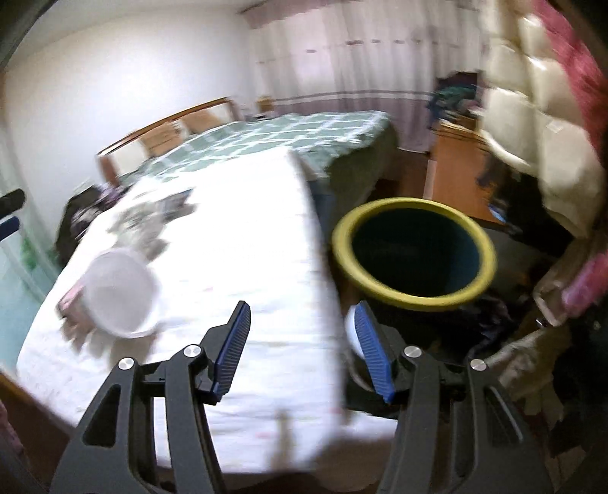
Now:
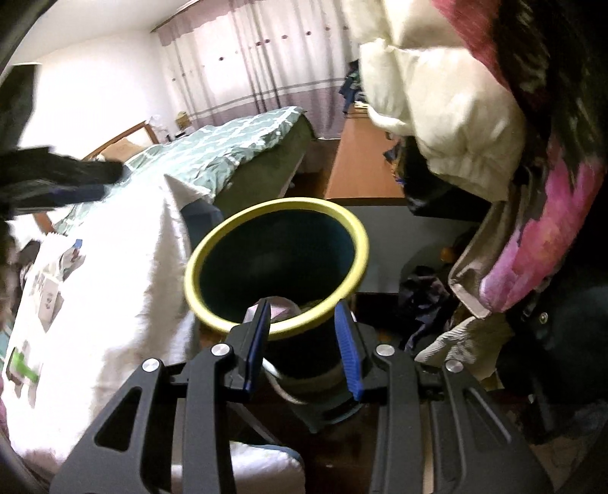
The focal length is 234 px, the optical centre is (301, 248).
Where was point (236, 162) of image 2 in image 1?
[334, 153]
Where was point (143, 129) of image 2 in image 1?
[224, 104]
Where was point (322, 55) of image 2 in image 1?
[411, 67]
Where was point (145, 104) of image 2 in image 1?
[226, 81]
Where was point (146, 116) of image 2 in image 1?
[227, 93]
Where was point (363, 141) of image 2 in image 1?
[455, 161]
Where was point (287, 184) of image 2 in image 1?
[371, 186]
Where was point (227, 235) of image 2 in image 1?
[367, 218]
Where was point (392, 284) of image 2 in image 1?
hidden
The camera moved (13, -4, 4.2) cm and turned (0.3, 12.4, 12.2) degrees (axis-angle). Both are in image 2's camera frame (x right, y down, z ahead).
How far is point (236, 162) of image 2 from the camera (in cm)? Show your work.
Match in image 1: (334, 153)
Lens distortion: too large to triangulate
Depth by eye ≈ 99.3 cm
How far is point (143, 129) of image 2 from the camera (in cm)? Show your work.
Match in image 1: (224, 104)
Lens distortion: too large to triangulate
Depth by eye ≈ 226.6 cm
